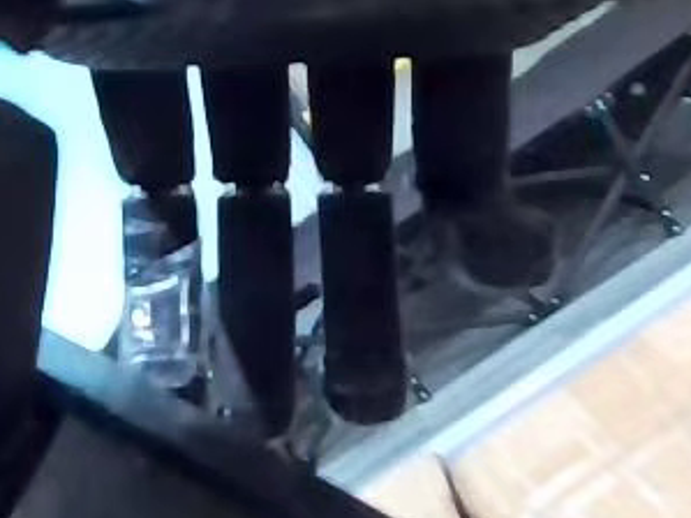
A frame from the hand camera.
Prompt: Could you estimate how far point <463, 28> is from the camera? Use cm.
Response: I'd say 6.8 cm.

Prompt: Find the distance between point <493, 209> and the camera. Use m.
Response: 0.122 m.

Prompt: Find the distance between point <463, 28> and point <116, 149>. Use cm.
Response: Roughly 6.9 cm in a straight line.

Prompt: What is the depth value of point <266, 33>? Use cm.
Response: That's 6.4 cm.

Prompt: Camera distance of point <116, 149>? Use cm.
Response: About 11.5 cm.

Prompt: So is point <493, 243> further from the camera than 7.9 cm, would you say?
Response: Yes.

